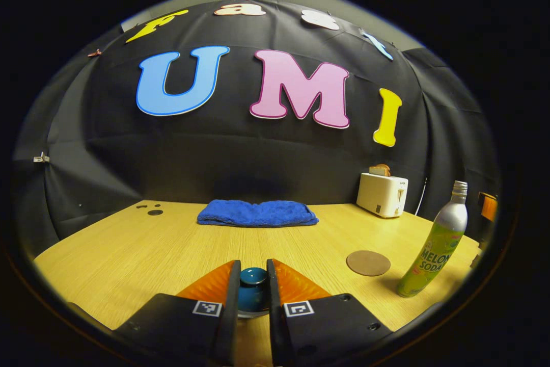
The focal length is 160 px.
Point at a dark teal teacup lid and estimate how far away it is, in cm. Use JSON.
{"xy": [253, 277], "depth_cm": 11.3}
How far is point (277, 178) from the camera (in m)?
0.539
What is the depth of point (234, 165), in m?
0.512
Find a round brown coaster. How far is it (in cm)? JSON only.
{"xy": [368, 263], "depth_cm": 21.2}
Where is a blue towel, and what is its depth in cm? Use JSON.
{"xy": [280, 213], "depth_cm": 47.1}
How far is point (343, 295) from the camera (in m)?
0.063
